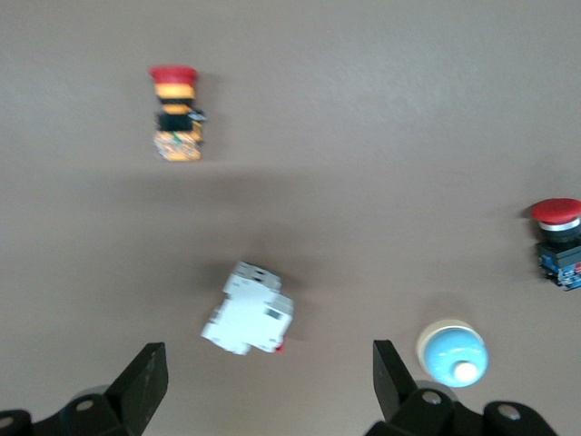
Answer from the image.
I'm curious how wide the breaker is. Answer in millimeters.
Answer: 66
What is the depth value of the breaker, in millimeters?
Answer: 327
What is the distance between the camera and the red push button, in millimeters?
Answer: 309
